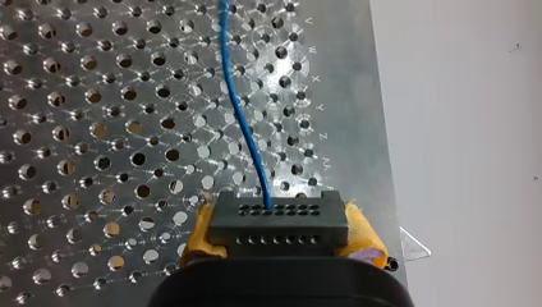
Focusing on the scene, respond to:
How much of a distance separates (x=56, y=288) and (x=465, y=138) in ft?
1.020

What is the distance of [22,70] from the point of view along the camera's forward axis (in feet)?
0.725

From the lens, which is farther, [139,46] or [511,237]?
[511,237]

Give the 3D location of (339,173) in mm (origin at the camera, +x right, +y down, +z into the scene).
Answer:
(47, 6, 270)

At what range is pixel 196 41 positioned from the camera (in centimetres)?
24.6

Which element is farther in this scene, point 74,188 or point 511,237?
point 511,237

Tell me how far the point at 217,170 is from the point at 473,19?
0.802 feet

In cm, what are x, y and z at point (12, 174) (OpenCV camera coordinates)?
(-14.7, 0.6, 21.8)

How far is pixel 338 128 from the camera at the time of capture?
0.270 m

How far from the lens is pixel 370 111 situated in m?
0.277

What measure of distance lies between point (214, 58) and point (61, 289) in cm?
16.6

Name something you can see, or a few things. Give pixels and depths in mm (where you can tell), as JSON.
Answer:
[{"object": "black connector", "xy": [279, 224]}, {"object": "blue cable", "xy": [238, 108]}, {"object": "perforated tabletop", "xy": [96, 128], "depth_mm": 230}]

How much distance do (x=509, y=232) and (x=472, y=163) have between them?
70mm

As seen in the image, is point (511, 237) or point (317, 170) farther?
point (511, 237)

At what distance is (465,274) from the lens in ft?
1.029

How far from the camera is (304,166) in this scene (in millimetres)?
263

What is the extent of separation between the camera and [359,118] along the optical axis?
27.5 centimetres

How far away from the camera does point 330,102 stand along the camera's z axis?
269 mm
